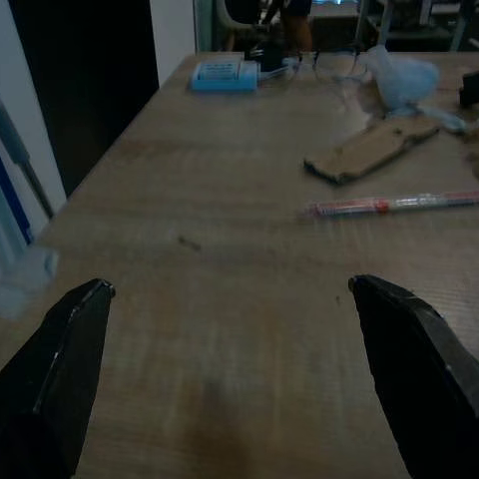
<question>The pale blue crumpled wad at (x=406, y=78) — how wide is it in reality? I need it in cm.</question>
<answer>Approximately 5.8 cm</answer>
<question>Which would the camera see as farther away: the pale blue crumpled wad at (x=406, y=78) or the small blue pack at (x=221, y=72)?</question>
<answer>The small blue pack</answer>
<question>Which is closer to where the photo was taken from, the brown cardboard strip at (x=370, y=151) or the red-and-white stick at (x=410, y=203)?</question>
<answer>The red-and-white stick</answer>
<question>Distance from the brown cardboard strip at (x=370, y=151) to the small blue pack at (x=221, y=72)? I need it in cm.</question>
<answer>Approximately 25.1 cm</answer>
